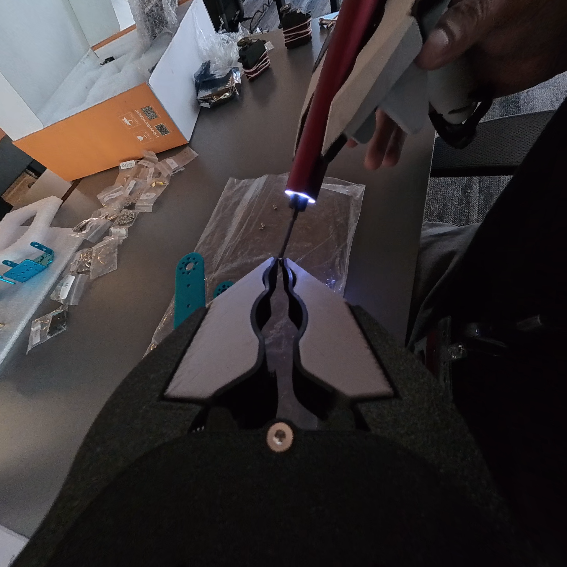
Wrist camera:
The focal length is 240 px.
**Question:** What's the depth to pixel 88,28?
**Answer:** 19.7 inches.

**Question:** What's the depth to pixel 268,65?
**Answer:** 16.0 inches.

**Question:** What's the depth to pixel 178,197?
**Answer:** 13.0 inches.

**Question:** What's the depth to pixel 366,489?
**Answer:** 1.7 inches.

